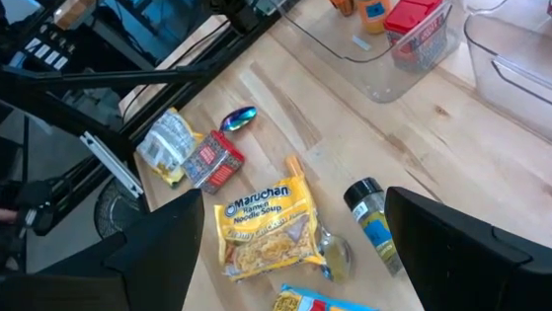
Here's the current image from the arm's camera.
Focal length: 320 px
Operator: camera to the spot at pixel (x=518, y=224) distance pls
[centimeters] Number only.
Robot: 32
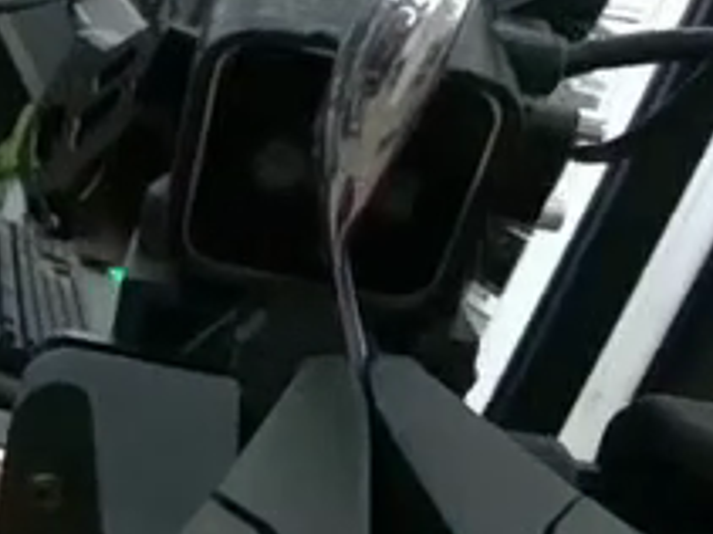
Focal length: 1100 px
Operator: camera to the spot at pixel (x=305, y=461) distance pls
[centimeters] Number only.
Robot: 8
